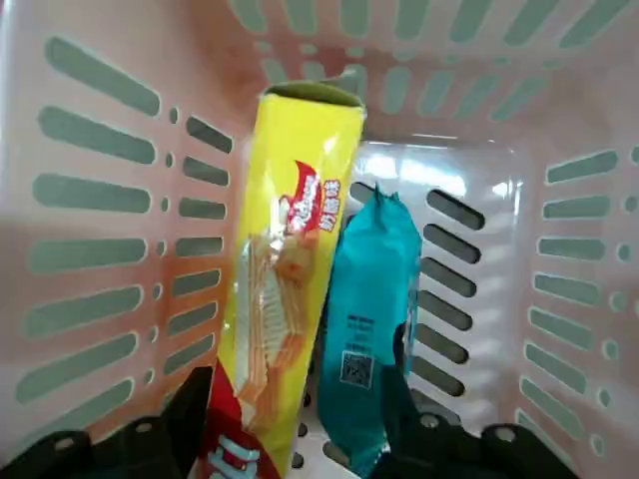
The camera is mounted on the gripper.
Which of these is nearer to the robot's fingertips: the pink basket near (91, 200) or the teal packet near (369, 330)?
Looks like the teal packet.
In the gripper's frame of reference, is the yellow packet near (285, 289) up or down from the jaws' axis, and how much? [centimeters]
Estimate: 4.4 centimeters up.
What's the sideways correction so the jaws line up with the yellow packet near (285, 289)? [centimeters]
0.2 centimeters left, roughly.
